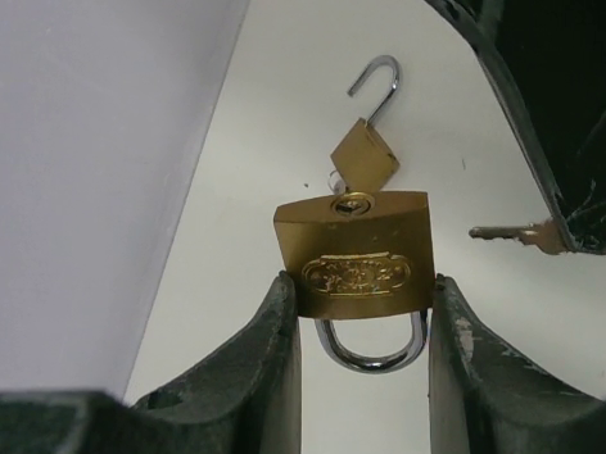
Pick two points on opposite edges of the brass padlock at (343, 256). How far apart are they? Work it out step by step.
Actual size ~ 3.5 cm
Opposite edges: (284, 262), (432, 248)
Apparent size = sqrt((432 - 284)**2 + (262 - 248)**2) = 149 px
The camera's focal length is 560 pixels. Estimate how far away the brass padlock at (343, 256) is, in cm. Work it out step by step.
Depth = focal length * actual size / apparent size = 560 * 3.5 / 149 = 13.2 cm
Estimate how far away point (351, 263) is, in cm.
13.1
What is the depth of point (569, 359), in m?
0.38
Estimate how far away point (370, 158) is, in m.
0.51
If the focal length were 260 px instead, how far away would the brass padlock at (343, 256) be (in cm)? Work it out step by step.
Depth = focal length * actual size / apparent size = 260 * 3.5 / 149 = 6.1 cm
